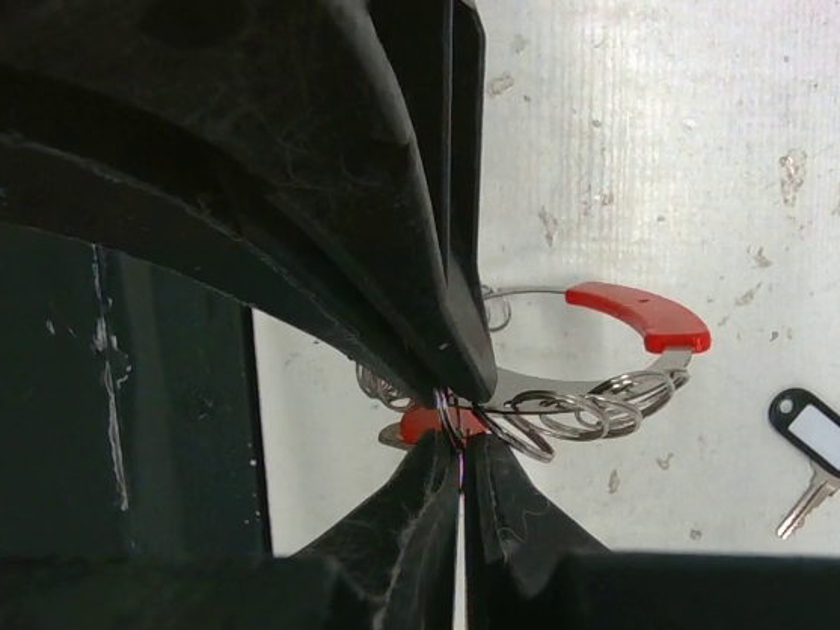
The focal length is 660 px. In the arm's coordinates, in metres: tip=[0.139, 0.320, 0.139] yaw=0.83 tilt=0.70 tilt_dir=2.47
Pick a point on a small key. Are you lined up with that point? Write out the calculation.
Small key: at (822, 486)
Spot straight below the gripper: (482, 347)
Gap right in the image ≈ 0.150 m
Gap up in the image ≈ -0.060 m
Image right, in the arm's axes = (cos(yaw), sin(yaw)) = (cos(0.83), sin(0.83)) = (0.675, 0.738)
Image up, in the arm's axes = (-sin(yaw), cos(yaw)) = (-0.738, 0.675)
Move = gap right · image right + gap up · image up = 0.150 · (0.675, 0.738) + (-0.060) · (-0.738, 0.675) = (0.146, 0.070) m
Target = tip + move = (0.139, 0.320) + (0.146, 0.070) = (0.285, 0.390) m
Length of the move = √(0.146² + 0.070²) = 0.162 m
Lined up (within 0.02 m)? 0.162 ≥ 0.02, so no
